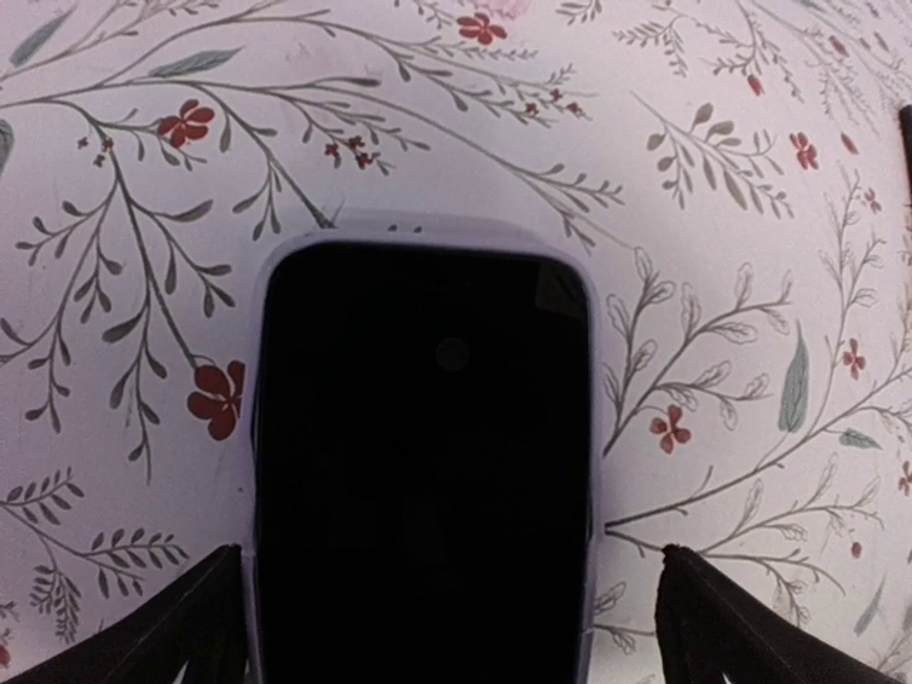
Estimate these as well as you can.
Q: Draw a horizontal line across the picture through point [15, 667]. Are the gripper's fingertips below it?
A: no
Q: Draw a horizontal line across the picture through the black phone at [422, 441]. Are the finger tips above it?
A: no
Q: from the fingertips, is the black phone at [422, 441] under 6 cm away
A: yes
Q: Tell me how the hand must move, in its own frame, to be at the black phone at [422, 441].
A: 0.7 cm to the left; 2.3 cm up; 2.0 cm forward
